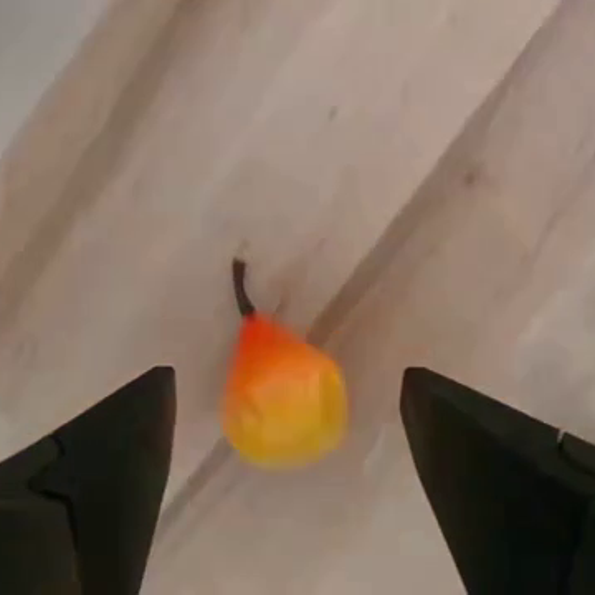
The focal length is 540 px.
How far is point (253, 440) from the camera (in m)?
0.119
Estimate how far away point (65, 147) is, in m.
0.140
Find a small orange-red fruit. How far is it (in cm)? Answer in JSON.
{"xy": [283, 397], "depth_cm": 11.7}
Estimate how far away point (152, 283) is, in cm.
14.3
